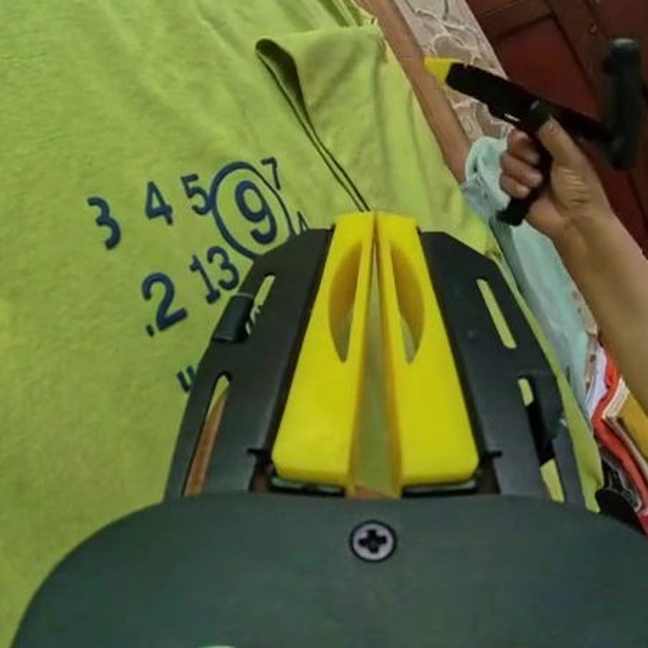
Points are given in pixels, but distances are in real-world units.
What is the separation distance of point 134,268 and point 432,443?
0.128 meters

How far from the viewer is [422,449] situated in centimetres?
7.0

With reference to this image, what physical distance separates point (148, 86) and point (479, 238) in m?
0.406

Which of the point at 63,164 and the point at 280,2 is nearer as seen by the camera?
the point at 63,164

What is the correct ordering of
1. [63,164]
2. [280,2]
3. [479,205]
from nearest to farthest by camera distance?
[63,164], [280,2], [479,205]

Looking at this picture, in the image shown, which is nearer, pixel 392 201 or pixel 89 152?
pixel 89 152

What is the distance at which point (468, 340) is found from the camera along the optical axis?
83mm

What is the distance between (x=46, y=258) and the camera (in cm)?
12.2

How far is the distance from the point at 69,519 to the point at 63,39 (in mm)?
185

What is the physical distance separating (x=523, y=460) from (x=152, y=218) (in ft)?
0.514

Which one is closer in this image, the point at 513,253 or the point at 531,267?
the point at 513,253

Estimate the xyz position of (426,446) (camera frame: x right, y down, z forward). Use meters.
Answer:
(0.018, 0.023, 0.071)

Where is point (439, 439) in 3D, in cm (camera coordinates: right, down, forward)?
(2.0, 2.2, 7.2)

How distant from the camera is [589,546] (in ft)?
0.159

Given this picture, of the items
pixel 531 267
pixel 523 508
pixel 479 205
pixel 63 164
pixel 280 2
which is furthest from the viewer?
pixel 531 267

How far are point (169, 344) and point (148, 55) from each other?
0.144m

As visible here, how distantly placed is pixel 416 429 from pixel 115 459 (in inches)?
4.25

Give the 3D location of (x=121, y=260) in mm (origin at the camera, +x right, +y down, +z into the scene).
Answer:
(-79, -21, 146)

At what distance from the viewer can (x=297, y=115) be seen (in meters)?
0.264

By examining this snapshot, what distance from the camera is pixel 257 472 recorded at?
0.231 ft

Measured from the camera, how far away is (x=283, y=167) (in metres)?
0.237

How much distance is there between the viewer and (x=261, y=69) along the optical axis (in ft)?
0.792

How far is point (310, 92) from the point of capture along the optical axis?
275 mm
